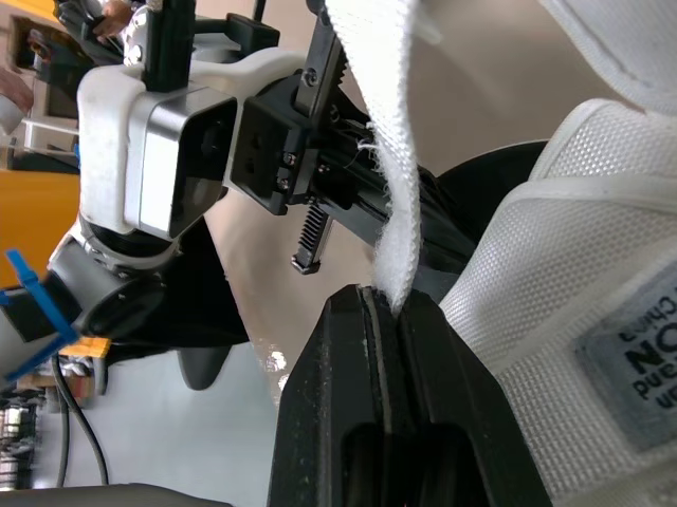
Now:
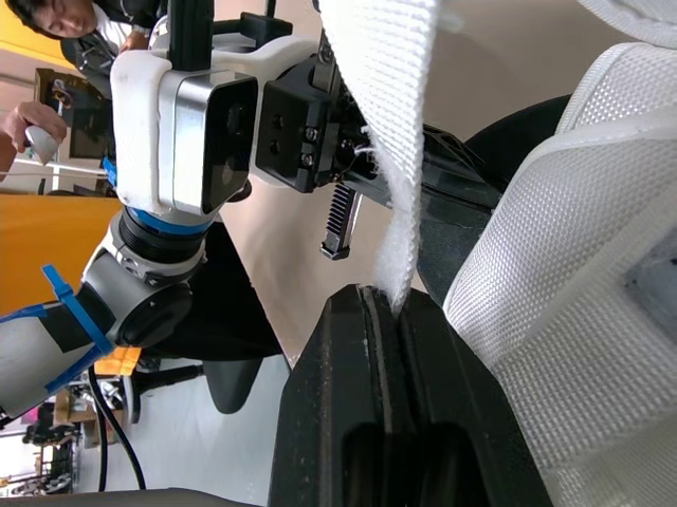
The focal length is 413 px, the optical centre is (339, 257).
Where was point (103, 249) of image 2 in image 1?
[71, 238]
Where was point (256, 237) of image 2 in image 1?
[233, 232]
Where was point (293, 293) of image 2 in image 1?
[267, 293]
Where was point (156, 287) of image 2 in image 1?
[125, 280]
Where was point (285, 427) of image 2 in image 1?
on the gripper
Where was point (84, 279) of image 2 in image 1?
[50, 267]
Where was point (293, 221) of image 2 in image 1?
[271, 221]
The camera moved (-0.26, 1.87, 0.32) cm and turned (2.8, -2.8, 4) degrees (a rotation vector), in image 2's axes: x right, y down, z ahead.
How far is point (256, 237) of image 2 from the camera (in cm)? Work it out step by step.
Same point in image 1: (233, 232)
Lens distortion: small
With the camera's turn undone = (233, 232) rotated by (-2.8, 2.8, -4) degrees = (254, 259)
Disparity in y = 259 - 237 = 22 px
Pixels from centre = 259 - 257 = 2 px
Depth = (focal length * move down - pixels from centre * move ahead) / disparity = (413 * 1.87 - 2 * 0.32) / 22 = (772.31 - 0.64) / 22 = 771.67 / 22 = 35.1 cm
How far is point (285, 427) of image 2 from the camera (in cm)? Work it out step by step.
Same point in image 1: it moves with the camera, so can't triangulate
Depth ~ 5.9 cm
